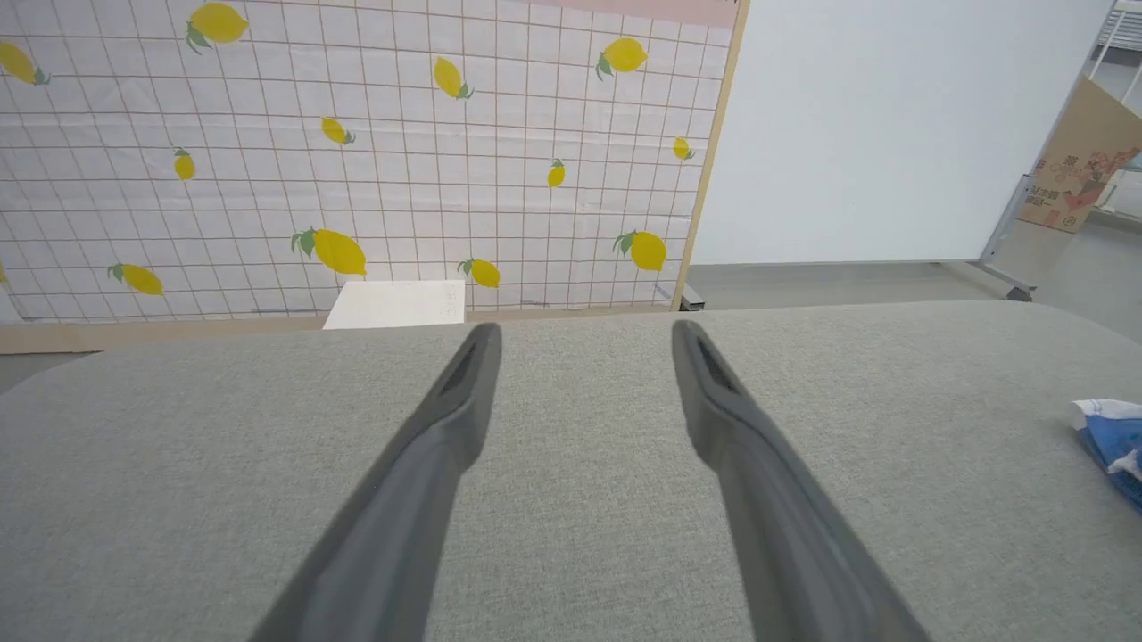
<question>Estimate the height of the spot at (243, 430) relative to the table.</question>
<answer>0 mm.</answer>
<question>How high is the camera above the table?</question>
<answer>199 mm.</answer>
